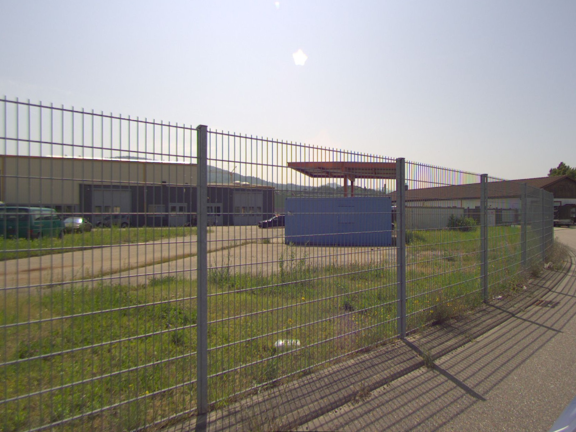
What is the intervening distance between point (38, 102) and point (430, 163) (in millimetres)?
4069

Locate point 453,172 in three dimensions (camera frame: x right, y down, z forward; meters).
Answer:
(2.39, -0.60, 5.02)

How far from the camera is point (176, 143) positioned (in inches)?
98.6

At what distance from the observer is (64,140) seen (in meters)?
2.19

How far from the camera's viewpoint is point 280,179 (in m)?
3.11

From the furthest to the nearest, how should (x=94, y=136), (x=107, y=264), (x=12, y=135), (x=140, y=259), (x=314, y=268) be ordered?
(x=140, y=259) > (x=107, y=264) > (x=314, y=268) > (x=94, y=136) > (x=12, y=135)

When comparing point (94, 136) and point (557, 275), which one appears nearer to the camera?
point (94, 136)

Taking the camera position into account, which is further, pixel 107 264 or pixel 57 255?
pixel 57 255

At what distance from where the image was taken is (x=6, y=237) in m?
17.8

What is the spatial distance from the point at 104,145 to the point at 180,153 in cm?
49

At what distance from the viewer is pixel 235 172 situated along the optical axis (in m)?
2.89

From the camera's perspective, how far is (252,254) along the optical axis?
15188 millimetres

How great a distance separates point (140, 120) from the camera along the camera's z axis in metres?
2.44

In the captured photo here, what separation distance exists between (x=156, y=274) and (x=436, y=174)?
27.8ft

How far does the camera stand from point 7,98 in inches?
80.5

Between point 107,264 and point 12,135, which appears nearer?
point 12,135

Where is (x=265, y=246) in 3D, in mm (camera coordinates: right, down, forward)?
(-1163, 1537, 19211)

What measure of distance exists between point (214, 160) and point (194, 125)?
272 millimetres

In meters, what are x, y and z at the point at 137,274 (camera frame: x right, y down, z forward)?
(-4.35, 1.62, 10.66)

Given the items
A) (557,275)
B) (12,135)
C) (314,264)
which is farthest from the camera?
(314,264)

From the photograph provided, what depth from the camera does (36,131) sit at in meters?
2.09

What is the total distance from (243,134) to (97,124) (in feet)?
3.35

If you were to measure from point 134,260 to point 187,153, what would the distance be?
1253cm
